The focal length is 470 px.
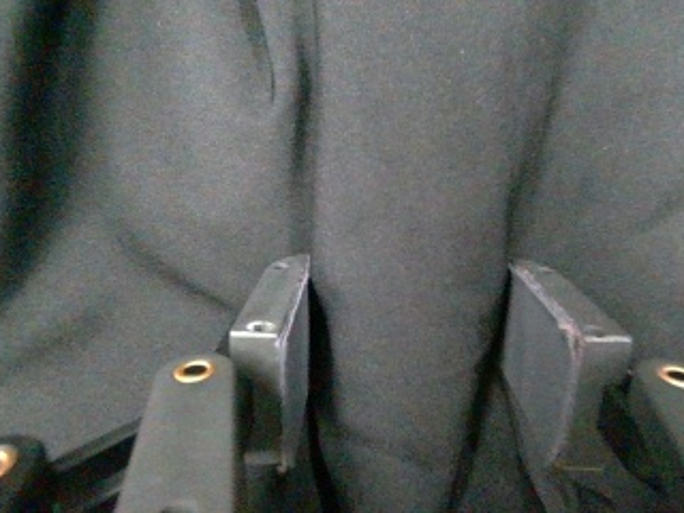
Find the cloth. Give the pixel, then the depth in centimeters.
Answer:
[411,161], 8.7 centimeters

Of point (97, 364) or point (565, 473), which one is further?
point (97, 364)

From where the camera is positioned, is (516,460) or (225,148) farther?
(225,148)

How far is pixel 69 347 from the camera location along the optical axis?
107 millimetres

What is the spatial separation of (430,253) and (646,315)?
5.2cm

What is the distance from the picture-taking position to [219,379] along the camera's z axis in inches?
2.67

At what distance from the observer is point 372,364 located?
0.301 feet

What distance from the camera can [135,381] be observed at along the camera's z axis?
10.2 centimetres

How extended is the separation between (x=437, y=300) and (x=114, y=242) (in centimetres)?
7.9

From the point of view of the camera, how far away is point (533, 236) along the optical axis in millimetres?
109

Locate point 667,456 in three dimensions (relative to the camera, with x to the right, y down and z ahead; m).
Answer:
(0.041, 0.025, 0.056)

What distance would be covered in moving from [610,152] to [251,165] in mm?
84

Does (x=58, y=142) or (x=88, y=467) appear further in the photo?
(x=58, y=142)

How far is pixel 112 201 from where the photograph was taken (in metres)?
0.118

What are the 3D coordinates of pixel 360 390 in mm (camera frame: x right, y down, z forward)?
(4, 27, 92)

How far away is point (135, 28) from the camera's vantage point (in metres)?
0.124

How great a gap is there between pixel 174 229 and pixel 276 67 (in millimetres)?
46

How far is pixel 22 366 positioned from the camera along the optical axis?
0.345ft
